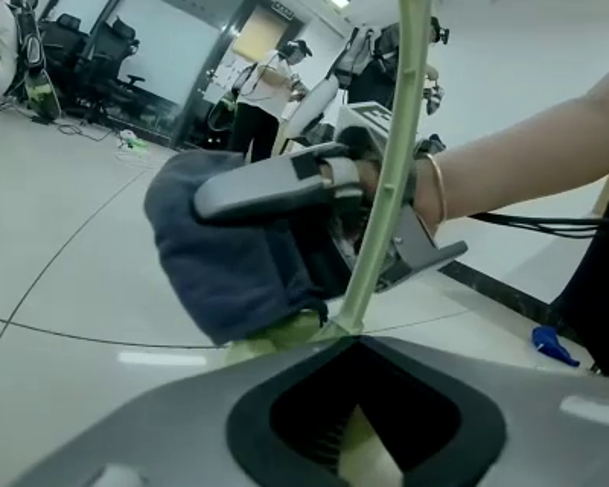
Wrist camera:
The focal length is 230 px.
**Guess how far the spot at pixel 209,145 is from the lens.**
The depth is 299.6 cm.

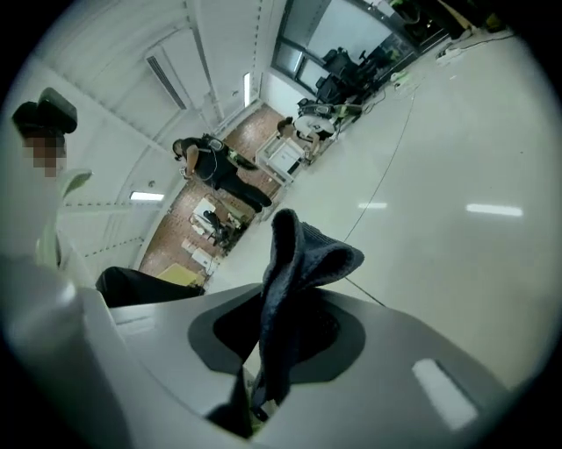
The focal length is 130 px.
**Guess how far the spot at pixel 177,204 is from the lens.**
The depth is 330.8 cm.

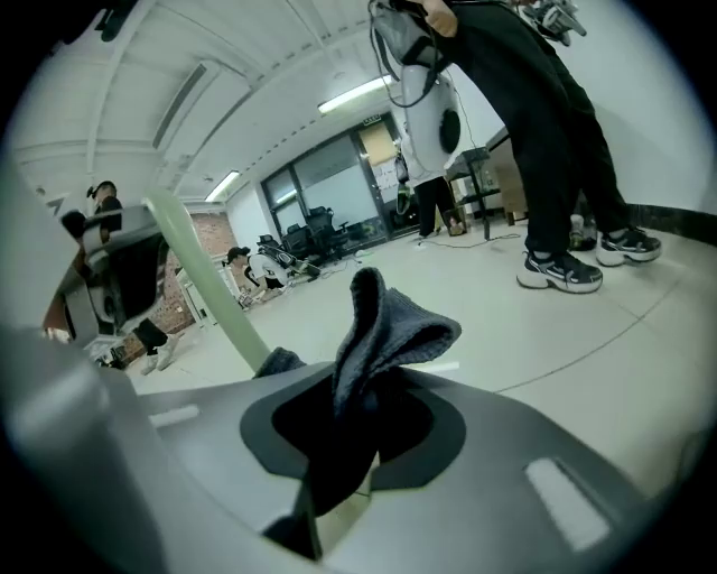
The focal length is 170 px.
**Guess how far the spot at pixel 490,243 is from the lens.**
The depth is 88.1 cm.

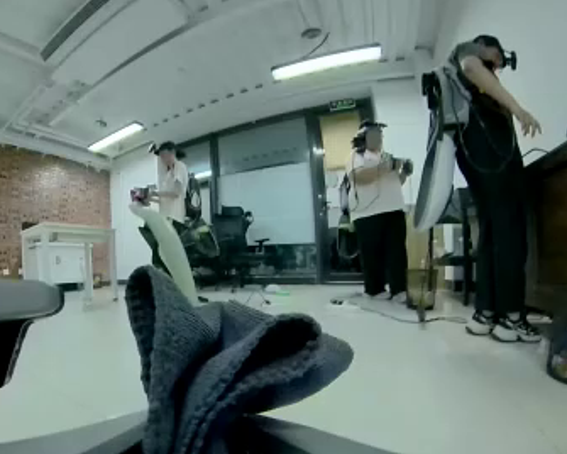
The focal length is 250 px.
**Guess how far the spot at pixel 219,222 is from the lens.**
The depth is 323.0 cm.

